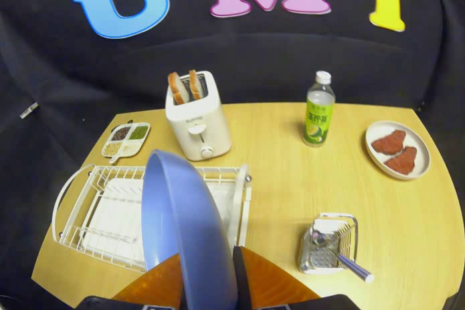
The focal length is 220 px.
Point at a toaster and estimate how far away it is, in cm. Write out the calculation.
Location: (197, 120)
Edges: (170, 124), (222, 109)
Apparent size = √((222 − 170)² + (124 − 109)²) = 54 px
Real size ≈ 11.5 cm
Distance = focal length × real size / apparent size = 220 × 11.5 / 54 = 46.9 cm
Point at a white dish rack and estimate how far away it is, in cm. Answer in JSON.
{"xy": [102, 229], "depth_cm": 44.6}
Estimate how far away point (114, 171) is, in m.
0.559
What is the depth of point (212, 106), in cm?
43.3
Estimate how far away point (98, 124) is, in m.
0.894
